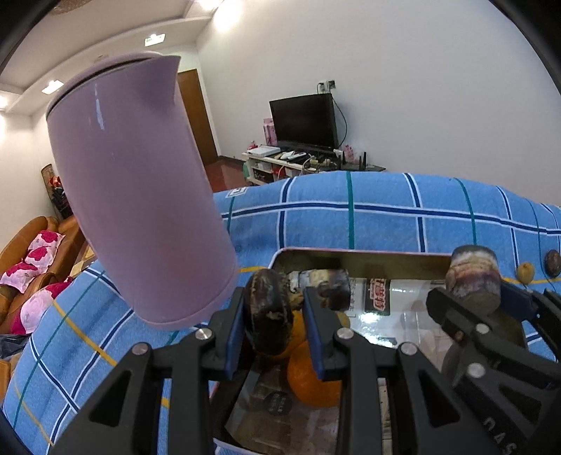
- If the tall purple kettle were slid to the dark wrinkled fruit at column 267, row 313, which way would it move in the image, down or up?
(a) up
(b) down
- (b) down
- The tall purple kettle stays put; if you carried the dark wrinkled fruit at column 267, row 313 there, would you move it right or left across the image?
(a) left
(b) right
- (a) left
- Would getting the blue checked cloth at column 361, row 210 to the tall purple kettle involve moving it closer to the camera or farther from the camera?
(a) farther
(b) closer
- (b) closer
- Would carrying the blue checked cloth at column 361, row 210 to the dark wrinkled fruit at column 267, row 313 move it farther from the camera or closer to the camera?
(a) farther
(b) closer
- (b) closer
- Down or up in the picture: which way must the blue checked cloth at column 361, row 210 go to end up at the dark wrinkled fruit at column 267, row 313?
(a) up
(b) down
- (b) down
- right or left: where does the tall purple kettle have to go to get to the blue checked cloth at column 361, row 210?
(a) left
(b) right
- (b) right
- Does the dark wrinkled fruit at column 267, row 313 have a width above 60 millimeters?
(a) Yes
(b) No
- (b) No
